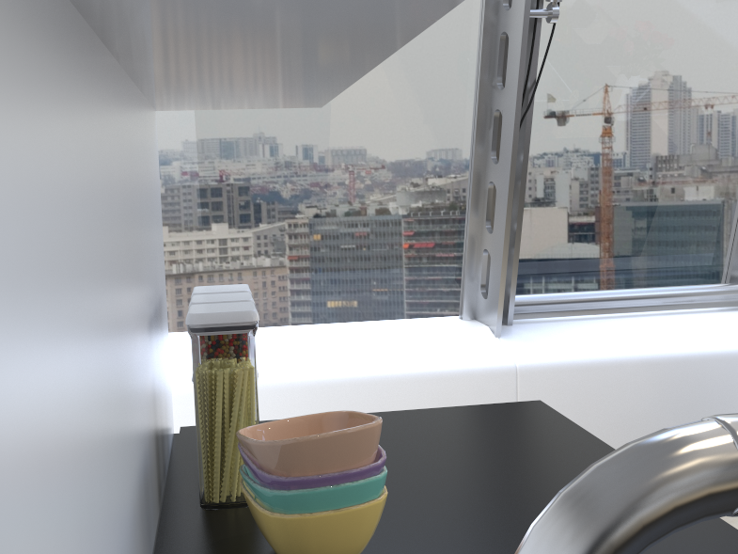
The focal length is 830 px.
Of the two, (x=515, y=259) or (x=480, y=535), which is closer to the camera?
(x=480, y=535)

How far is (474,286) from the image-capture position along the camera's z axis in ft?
12.1

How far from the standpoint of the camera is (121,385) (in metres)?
0.91

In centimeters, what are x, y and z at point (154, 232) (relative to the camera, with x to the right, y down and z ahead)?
(-39, -8, 149)

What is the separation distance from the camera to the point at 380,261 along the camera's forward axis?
3595 millimetres

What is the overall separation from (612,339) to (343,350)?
112 cm

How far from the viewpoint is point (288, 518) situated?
103 cm

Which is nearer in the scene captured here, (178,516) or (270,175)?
(178,516)

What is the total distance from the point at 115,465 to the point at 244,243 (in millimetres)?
2660

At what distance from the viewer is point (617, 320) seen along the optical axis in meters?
3.66

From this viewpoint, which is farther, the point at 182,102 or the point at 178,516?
the point at 182,102

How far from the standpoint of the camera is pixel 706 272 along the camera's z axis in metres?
3.91

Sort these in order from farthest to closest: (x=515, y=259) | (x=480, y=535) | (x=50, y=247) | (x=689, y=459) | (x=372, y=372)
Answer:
(x=515, y=259) → (x=372, y=372) → (x=480, y=535) → (x=50, y=247) → (x=689, y=459)

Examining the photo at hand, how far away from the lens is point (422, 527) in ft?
4.02

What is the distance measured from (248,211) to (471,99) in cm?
101

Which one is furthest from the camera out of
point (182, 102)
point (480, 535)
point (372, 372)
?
point (372, 372)

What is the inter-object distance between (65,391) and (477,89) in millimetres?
2987

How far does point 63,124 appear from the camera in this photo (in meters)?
0.63

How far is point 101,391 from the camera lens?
29.7 inches

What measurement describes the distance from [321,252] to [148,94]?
2158 mm

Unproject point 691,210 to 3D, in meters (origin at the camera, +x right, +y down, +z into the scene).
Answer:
(1.44, -0.30, 3.77)

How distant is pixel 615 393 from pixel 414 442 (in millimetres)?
1975

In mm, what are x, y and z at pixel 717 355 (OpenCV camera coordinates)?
(1415, 317, 3439)
